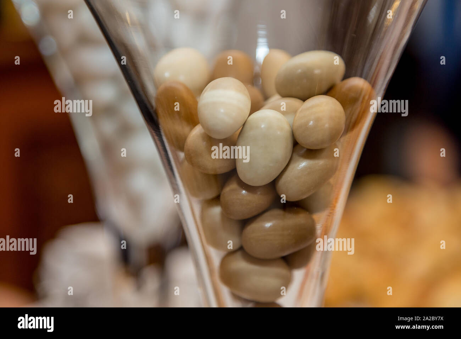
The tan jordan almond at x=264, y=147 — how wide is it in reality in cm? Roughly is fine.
Approximately 2 cm.

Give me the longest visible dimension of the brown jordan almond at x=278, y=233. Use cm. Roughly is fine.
Approximately 3 cm.

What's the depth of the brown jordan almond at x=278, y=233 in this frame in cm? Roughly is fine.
Approximately 19 cm.

